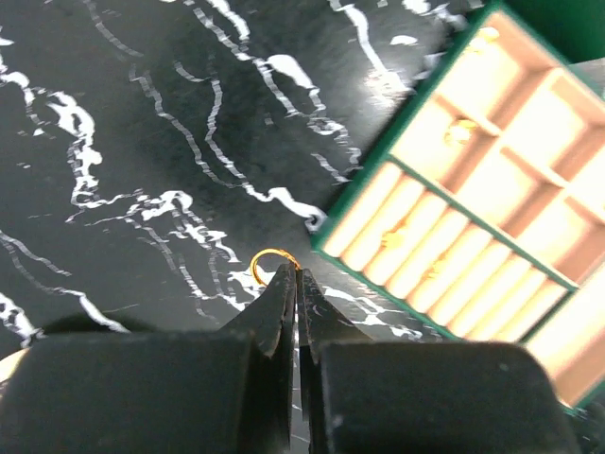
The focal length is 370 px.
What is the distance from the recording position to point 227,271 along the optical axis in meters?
0.236

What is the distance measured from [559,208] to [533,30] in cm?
10.3

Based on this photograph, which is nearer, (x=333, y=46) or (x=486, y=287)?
(x=333, y=46)

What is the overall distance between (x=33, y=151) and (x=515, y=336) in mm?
314

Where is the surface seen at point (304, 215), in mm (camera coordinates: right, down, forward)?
(1, -9, 227)

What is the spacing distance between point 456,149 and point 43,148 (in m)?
0.239

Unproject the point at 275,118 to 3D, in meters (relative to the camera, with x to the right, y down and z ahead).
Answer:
(-0.016, -0.064, 0.210)

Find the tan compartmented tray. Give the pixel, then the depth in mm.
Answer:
(364,184), 199 mm

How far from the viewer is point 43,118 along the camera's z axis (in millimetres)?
207

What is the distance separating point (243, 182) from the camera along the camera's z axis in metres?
0.220

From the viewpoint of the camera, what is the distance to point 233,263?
0.235 metres

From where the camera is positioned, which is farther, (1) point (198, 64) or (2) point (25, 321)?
(2) point (25, 321)

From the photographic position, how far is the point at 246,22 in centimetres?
19.5

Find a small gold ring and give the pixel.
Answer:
[271,256]

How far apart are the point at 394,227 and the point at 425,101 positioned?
6.9 cm

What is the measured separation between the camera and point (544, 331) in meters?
0.249

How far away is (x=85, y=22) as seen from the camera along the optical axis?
0.194m

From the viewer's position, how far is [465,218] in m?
0.208

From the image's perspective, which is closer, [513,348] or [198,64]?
[513,348]
